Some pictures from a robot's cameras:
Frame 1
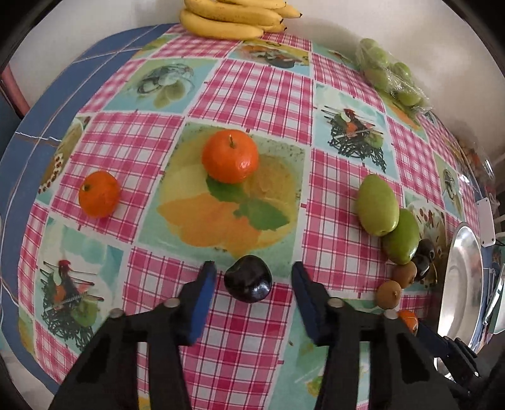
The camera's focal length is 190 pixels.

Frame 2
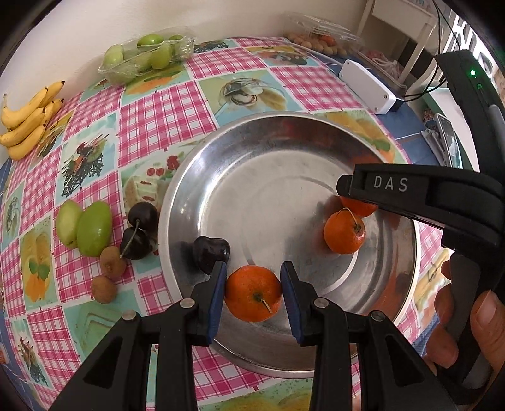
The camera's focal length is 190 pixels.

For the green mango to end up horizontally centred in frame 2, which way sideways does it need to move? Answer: right
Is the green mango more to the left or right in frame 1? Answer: right
